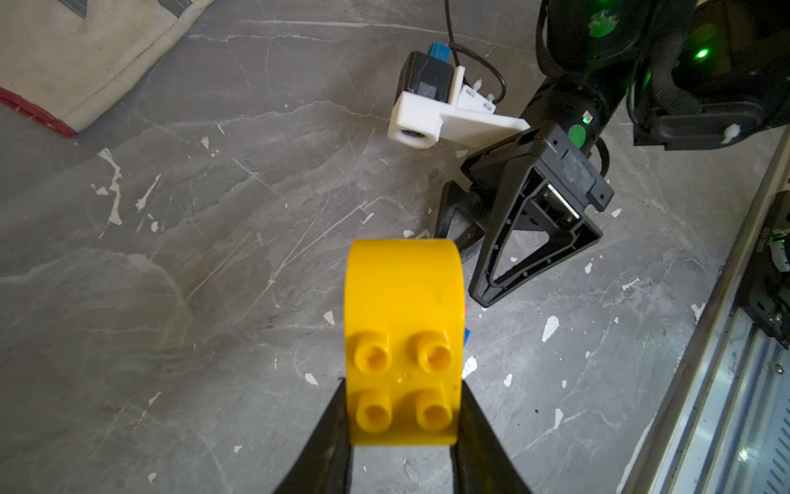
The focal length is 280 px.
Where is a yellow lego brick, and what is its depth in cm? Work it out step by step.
Pixel: (404, 276)
Opposite edges: (345, 342), (462, 342)
Size in pixels = 462 - 345 = 117 px
Real size ~ 3.2 cm
Depth = focal length * real size / size in pixels = 280 * 3.2 / 117 = 7.7 cm
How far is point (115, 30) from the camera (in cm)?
22.8
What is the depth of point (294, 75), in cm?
26.9
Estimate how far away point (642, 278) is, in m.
0.299
